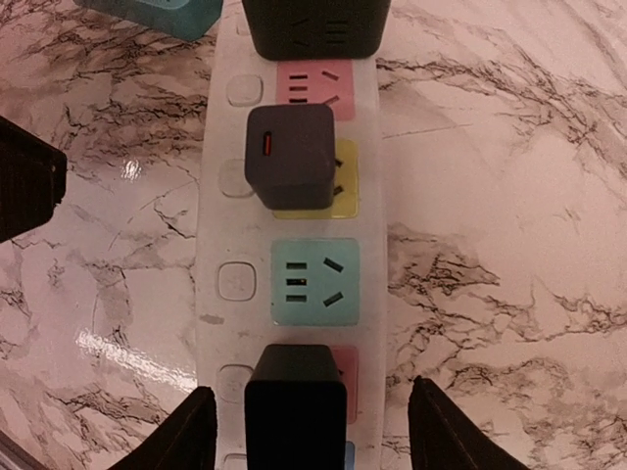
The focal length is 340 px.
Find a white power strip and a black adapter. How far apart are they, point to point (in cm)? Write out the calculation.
White power strip: pixel (247, 242), depth ~ 13.2 cm
Black adapter: pixel (290, 139), depth ~ 10.2 cm
Difference in the image plane ~ 3.7 cm
Depth difference = 13.2 - 10.2 = 3.0 cm
Straight-line distance = sqrt(difference in the image plane**2 + depth difference**2) = sqrt(3.7**2 + 3.0**2) = 4.8 cm
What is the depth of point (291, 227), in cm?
13.2
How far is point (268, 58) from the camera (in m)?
0.137
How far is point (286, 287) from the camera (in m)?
0.129
